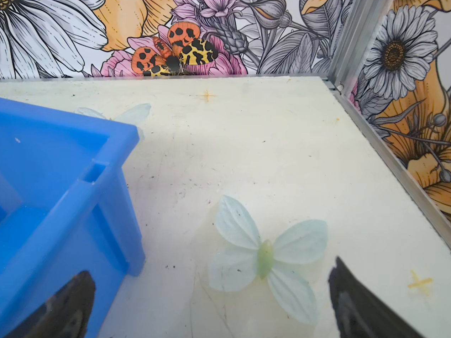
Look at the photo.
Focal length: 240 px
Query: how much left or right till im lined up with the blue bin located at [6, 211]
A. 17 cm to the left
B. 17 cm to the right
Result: A.
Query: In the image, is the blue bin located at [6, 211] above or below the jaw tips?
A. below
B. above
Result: B.
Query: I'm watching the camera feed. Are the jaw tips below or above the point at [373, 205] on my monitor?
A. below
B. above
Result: A.
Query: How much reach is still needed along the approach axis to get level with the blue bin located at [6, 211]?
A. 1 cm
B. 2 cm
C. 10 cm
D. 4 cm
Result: C.
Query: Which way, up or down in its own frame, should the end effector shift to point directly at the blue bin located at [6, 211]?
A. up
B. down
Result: B.
